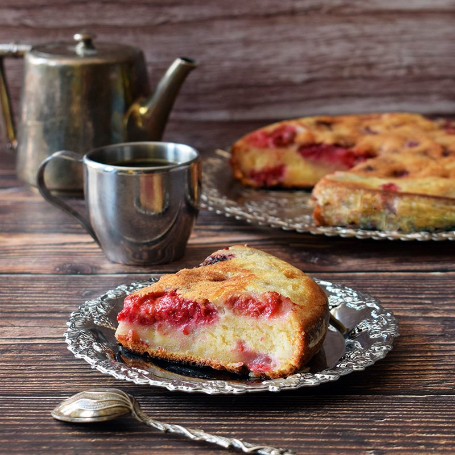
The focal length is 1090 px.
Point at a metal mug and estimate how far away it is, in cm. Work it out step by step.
Pixel: (136, 198)
Opposite edges: (37, 173), (197, 214)
Size in pixels = sqrt((197 - 37)**2 + (214 - 173)**2) = 165 px
Real size ~ 10.2 cm
Distance = focal length * real size / size in pixels = 1090 * 10.2 / 165 = 67.4 cm
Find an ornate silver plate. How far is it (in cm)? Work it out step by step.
Pixel: (181, 377)
Opposite edges: (70, 350), (397, 334)
Size in pixels = sqrt((397 - 70)**2 + (350 - 334)**2) = 327 px
Real size ~ 16.1 cm
Distance = focal length * real size / size in pixels = 1090 * 16.1 / 327 = 53.7 cm
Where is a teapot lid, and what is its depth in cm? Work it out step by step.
Pixel: (86, 49)
Opposite edges: (32, 49), (139, 52)
Size in pixels = sqrt((139 - 32)**2 + (52 - 49)**2) = 107 px
Real size ~ 7.9 cm
Distance = focal length * real size / size in pixels = 1090 * 7.9 / 107 = 80.5 cm
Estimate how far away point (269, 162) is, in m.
0.861
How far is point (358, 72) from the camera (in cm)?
99.4
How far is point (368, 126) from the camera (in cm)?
88.8
